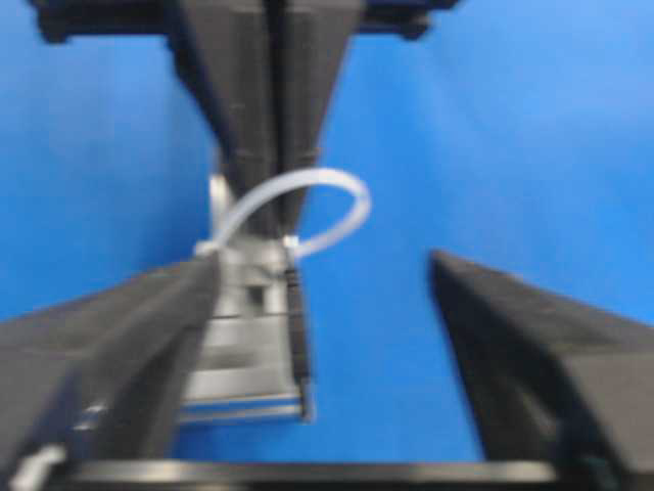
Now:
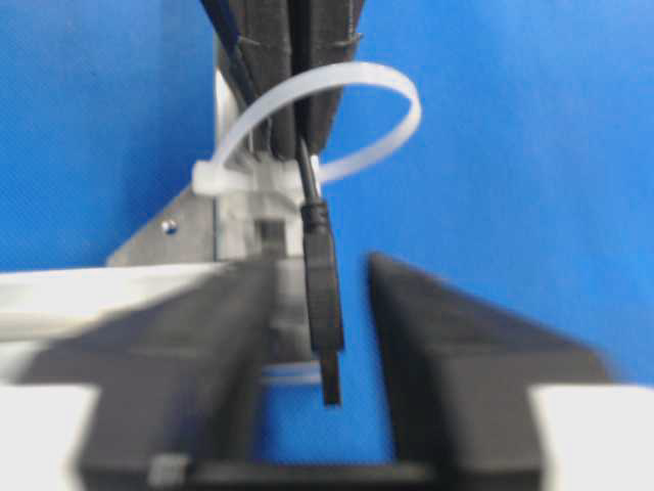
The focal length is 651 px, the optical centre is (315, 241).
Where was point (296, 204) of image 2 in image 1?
[277, 272]
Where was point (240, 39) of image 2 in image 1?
[234, 151]
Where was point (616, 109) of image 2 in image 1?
[524, 200]
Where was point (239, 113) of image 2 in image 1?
[231, 205]
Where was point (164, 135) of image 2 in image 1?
[167, 227]
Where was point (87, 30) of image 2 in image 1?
[104, 146]
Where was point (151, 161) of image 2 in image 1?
[157, 247]
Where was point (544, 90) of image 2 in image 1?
[467, 187]
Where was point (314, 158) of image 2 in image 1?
[287, 238]
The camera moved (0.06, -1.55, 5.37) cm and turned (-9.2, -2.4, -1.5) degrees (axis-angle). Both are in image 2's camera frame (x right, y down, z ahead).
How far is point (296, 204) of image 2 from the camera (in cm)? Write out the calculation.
Match in image 1: (277, 272)
Lens distortion: small
With the camera's turn undone = (277, 272) rotated by (9.2, 2.4, 1.5) degrees = (305, 167)
Parallax in y = 167 - 204 = -37 px
Pixels from centre = 167 - 241 = -74 px
Depth = (focal length · move down - pixels from centre · move ahead) / parallax = (651 · (-1.55) - (-74) · 5.37) / (-37) = (-1009.05 - (-397.38)) / (-37) = -611.67 / (-37) = 16.5 cm
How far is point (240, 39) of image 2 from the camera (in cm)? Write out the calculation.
Match in image 1: (234, 151)
Lens distortion: small
With the camera's turn undone = (234, 151) rotated by (9.2, 2.4, 1.5) degrees = (263, 40)
Parallax in x = 263 - 240 = 23 px
Pixels from centre = 263 - 315 = -52 px
Depth = (focal length · move right - pixels from centre · move ahead) / parallax = (651 · 0.06 - (-52) · 5.37) / 23 = (39.06 - (-279.24)) / 23 = 318.3 / 23 = 13.8 cm
